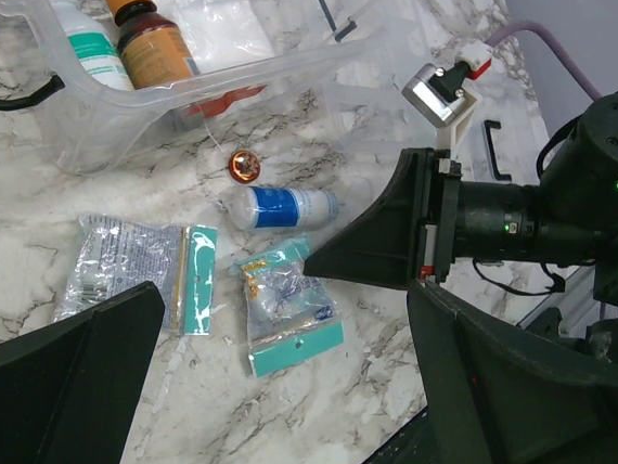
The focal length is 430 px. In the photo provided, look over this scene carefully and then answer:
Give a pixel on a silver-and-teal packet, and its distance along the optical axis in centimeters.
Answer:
[143, 270], 27.4 centimeters

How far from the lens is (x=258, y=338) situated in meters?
0.322

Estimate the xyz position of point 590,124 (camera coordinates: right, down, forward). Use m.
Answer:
(0.153, -0.059, 0.231)

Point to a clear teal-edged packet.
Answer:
(283, 319)

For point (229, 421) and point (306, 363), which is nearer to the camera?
point (229, 421)

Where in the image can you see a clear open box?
[279, 75]

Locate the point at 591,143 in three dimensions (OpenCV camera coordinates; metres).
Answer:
(0.151, -0.047, 0.226)

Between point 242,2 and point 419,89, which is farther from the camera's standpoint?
point 242,2

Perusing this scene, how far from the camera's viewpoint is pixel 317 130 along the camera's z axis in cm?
39.7

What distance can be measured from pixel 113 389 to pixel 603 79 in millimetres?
767

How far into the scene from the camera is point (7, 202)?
0.813ft

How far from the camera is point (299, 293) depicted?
337 mm

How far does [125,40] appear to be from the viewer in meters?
0.272

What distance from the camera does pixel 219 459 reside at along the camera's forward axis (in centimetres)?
29.5

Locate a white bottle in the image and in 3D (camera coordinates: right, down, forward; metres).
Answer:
[84,41], at (-0.130, -0.110, 0.244)

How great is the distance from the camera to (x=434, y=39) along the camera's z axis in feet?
1.755

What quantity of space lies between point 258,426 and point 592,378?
29.3 centimetres

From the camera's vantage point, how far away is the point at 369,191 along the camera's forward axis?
423 mm

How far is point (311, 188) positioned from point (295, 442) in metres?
0.212

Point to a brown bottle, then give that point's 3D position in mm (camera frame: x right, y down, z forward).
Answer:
(150, 41), at (-102, -122, 270)

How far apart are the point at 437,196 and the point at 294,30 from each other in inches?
8.79

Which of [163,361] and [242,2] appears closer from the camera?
[163,361]

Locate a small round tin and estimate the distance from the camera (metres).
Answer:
[244,167], 0.337 metres
